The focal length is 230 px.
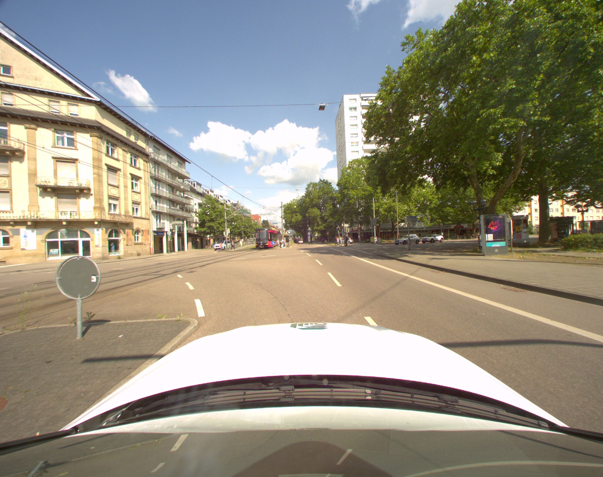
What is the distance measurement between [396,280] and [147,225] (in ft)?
126

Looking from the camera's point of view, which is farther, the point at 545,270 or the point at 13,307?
the point at 545,270

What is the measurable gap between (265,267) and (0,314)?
348 inches

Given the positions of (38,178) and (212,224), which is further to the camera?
(212,224)

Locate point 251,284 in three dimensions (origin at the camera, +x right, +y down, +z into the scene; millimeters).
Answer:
(-1953, 1655, 8060)

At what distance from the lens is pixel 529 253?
1357cm

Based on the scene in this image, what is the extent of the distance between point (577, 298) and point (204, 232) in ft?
206

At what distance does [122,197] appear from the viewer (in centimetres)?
2998

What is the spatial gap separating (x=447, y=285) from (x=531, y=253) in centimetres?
1122

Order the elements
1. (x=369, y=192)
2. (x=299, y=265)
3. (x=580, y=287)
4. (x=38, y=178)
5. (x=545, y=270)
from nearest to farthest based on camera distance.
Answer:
(x=580, y=287)
(x=545, y=270)
(x=299, y=265)
(x=38, y=178)
(x=369, y=192)

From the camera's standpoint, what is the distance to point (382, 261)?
1446cm

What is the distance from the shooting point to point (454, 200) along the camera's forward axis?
56779mm

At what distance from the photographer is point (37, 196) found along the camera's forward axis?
2420 cm

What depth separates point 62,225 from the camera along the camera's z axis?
81.8 ft

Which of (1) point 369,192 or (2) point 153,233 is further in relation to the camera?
(1) point 369,192

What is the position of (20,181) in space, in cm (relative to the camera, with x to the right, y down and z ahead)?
(-2996, -572, 2370)

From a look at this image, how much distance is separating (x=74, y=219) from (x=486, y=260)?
1472 inches

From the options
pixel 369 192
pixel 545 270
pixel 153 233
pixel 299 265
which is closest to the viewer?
pixel 545 270

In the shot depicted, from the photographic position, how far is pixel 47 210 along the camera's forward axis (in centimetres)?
2455

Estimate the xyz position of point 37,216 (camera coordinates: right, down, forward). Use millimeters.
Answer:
(-27995, -2118, 23544)

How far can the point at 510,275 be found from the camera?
25.5 feet

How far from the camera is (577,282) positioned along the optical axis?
6358 millimetres

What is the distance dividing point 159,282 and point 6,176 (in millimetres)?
29676
